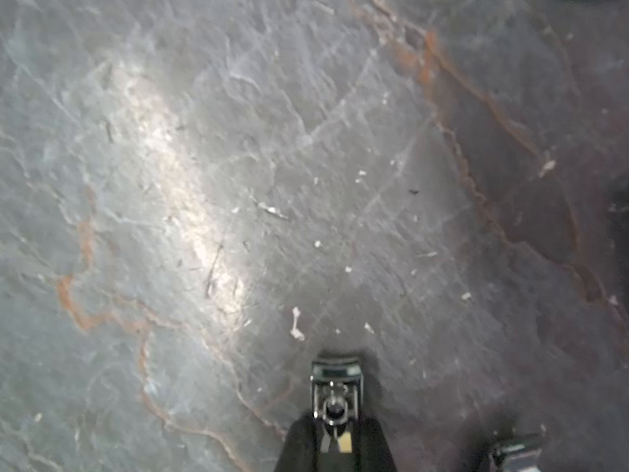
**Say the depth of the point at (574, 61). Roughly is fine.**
About 80 millimeters.

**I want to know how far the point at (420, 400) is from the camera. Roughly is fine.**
Depth: 95 millimeters.

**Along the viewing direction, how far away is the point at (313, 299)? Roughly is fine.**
Estimated at 92 millimeters.

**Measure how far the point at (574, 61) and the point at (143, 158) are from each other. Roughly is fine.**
Somewhere around 102 millimeters.

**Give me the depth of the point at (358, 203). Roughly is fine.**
88 millimeters, roughly.

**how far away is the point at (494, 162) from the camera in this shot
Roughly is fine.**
Somewhere near 84 millimeters.

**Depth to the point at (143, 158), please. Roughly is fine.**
Around 89 millimeters.

